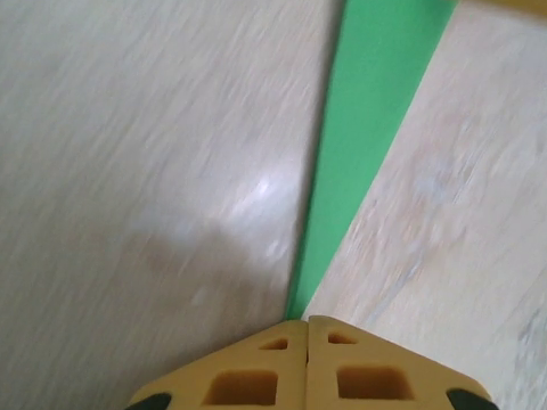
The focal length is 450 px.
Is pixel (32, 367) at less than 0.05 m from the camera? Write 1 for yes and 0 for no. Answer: 0
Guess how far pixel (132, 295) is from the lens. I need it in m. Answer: The depth is 0.072 m.
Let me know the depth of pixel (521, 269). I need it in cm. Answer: Roughly 15.7 cm from the viewpoint.
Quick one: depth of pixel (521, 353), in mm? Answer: About 177 mm.
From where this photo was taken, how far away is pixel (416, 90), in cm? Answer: 9.8 cm.
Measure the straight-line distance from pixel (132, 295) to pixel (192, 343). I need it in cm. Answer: Best guess: 1.6 cm.
